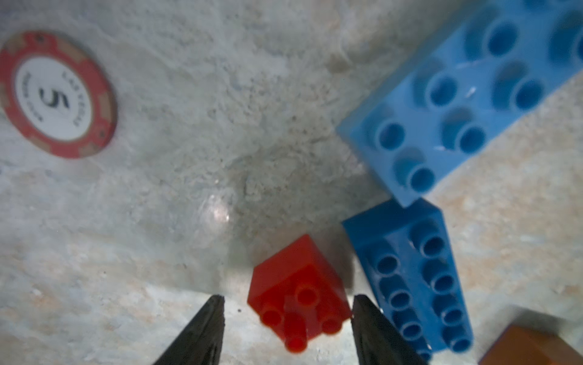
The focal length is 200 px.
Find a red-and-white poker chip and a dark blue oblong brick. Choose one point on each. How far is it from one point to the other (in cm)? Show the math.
Red-and-white poker chip: at (58, 95), depth: about 7.4 cm
Dark blue oblong brick: at (415, 284), depth: about 7.9 cm
Gap in the image plane: about 14.8 cm
Depth gap = 7.9 - 7.4 = 0.5 cm
Straight-line distance = sqrt(gap in the image plane^2 + depth gap^2) = sqrt(14.8^2 + 0.5^2) = 14.8 cm
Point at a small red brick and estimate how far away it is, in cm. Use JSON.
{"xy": [294, 284], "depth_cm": 7.7}
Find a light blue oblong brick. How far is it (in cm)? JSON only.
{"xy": [457, 104], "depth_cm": 5.8}
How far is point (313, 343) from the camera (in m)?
0.114
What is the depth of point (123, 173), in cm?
8.5
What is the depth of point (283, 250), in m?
0.094
